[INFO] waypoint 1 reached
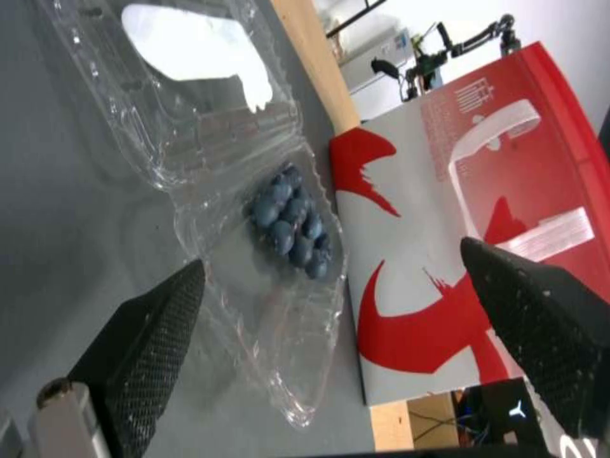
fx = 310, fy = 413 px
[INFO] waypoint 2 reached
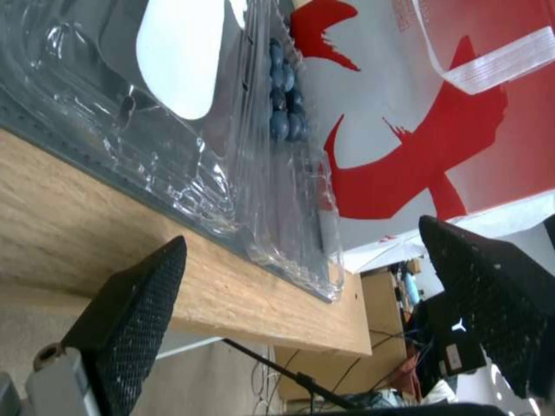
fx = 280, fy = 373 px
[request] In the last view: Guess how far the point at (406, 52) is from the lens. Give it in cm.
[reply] Somewhere near 33.2 centimetres.
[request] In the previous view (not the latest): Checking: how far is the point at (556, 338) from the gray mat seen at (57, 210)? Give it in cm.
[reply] roughly 16.9 centimetres
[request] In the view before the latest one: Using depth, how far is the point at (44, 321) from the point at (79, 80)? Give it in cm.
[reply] ~8.4 centimetres
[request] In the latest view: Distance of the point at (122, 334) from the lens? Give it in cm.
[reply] Close to 7.5 centimetres.
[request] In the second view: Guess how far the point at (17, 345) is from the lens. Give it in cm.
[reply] The camera is 70.1 centimetres from the point at (17, 345).
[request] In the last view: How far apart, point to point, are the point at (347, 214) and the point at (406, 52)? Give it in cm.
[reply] Straight line: 16.0 centimetres.
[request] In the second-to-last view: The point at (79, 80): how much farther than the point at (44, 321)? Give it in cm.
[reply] 3.2 centimetres, approximately.
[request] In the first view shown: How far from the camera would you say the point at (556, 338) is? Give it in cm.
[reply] Around 7.5 centimetres.
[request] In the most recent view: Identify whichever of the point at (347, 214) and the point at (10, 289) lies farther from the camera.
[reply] I think the point at (347, 214).
